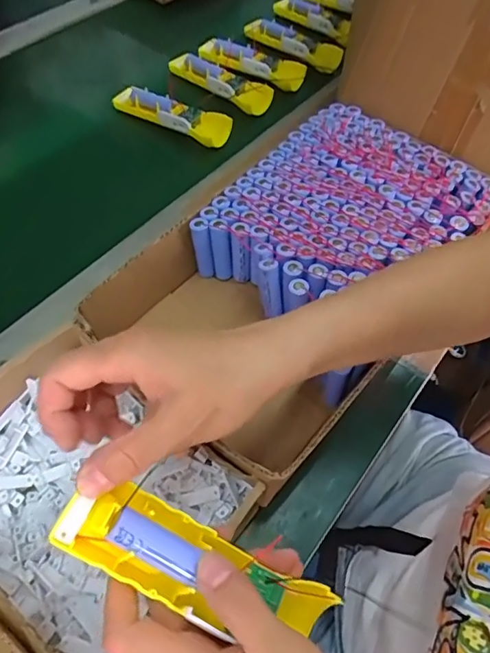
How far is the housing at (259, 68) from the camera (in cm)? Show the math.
Endpoints: (201, 45), (303, 82)
Actual size ≈ 15.3 cm
Size in pixels = √((303 - 201)² + (82 - 45)²) = 109 px
Focal length ≈ 490 px
Depth = focal length × actual size / size in pixels = 490 × 15.3 / 109 = 68.8 cm
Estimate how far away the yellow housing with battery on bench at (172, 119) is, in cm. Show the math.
Endpoints: (113, 97), (229, 135)
Actual size ≈ 15.7 cm
Size in pixels = √((229 - 113)² + (135 - 97)²) = 122 px
Depth = focal length × actual size / size in pixels = 490 × 15.7 / 122 = 63.1 cm
